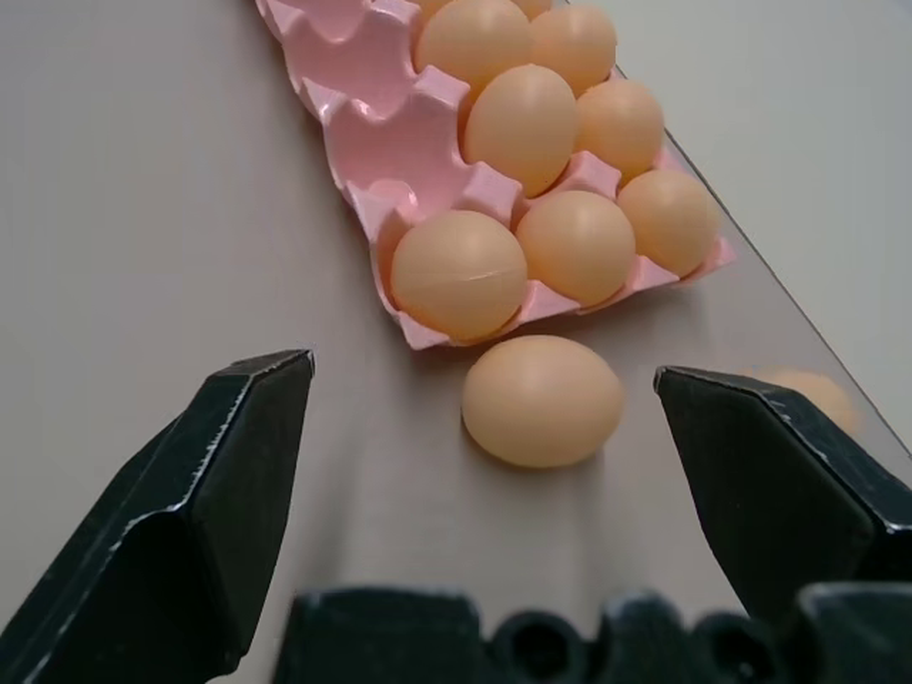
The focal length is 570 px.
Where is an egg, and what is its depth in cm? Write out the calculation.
Position in the image: (543, 399)
Endpoints: (462, 402), (623, 402)
Size in pixels = 623 - 462 = 161 px
True size ≈ 4.7 cm
Distance from the camera = focal length · true size / size in pixels = 570 · 4.7 / 161 = 16.6 cm
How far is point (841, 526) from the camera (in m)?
0.06
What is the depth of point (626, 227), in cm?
18.1
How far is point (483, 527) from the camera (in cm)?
15.4
